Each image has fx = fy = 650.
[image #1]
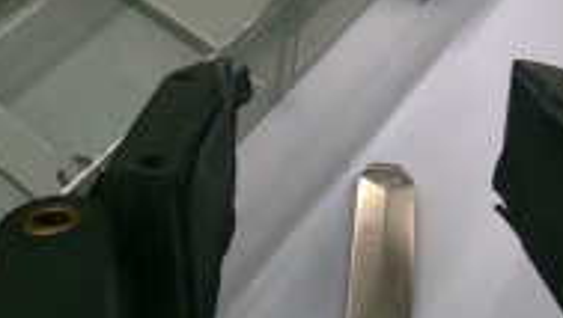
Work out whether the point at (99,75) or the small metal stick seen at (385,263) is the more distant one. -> the point at (99,75)
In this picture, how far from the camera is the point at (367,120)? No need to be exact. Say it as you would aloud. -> one hundred forty-four millimetres
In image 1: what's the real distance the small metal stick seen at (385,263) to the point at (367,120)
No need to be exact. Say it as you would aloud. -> thirty-five millimetres
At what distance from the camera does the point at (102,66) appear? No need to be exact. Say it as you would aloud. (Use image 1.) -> one hundred forty-nine millimetres
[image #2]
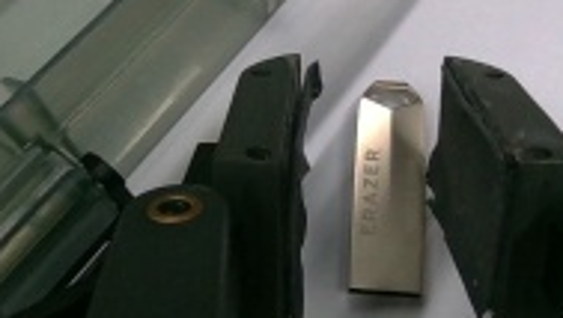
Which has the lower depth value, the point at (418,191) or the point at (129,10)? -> the point at (129,10)
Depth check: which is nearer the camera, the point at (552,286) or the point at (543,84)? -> the point at (552,286)
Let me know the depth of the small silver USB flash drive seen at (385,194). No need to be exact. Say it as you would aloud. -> one hundred eight millimetres
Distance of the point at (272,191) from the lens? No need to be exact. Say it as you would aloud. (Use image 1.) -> one hundred thirty-six millimetres
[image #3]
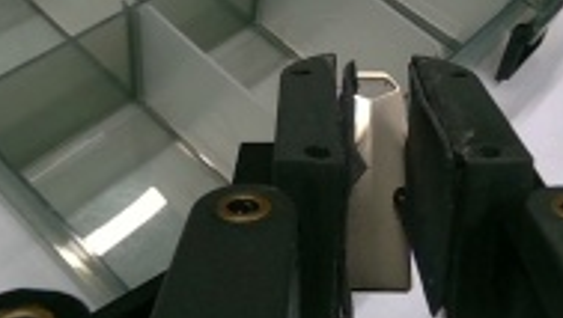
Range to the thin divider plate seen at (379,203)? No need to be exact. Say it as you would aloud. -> eighty-five millimetres
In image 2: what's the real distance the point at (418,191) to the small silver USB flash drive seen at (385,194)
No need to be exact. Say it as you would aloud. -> six millimetres
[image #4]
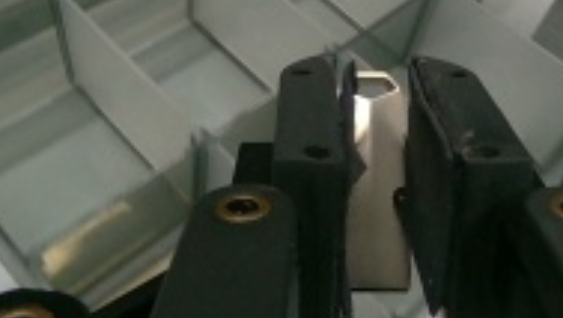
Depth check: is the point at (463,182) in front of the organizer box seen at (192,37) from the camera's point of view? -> yes
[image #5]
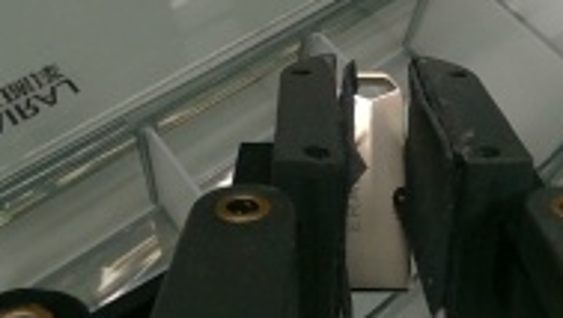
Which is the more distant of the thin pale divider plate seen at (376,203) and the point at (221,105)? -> the point at (221,105)
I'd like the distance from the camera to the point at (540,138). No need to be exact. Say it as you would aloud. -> one hundred eighty-four millimetres
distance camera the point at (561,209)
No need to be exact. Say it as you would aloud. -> fifty-six millimetres
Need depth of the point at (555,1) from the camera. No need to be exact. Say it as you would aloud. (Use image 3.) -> two hundred one millimetres
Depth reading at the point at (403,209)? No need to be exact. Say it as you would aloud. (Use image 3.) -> eighty-five millimetres
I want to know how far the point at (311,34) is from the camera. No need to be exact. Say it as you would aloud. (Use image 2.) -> one hundred twenty-seven millimetres
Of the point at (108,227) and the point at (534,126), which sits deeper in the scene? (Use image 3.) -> the point at (534,126)
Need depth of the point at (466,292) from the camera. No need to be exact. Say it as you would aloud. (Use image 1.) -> one hundred twenty-seven millimetres
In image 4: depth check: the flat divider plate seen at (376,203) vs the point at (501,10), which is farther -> the point at (501,10)
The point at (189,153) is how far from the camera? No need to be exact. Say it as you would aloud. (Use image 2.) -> one hundred eighteen millimetres
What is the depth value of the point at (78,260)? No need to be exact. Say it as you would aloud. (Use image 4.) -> one hundred fifty-nine millimetres
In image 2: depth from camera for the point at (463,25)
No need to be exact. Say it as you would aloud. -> one hundred twenty-six millimetres
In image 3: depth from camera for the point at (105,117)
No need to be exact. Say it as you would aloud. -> one hundred eighty-nine millimetres
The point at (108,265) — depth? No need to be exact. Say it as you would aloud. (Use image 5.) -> one hundred seventy-three millimetres
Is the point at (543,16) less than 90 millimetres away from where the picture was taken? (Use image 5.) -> no
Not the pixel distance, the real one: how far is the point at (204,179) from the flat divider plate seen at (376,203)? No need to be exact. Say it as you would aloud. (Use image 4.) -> ninety-three millimetres
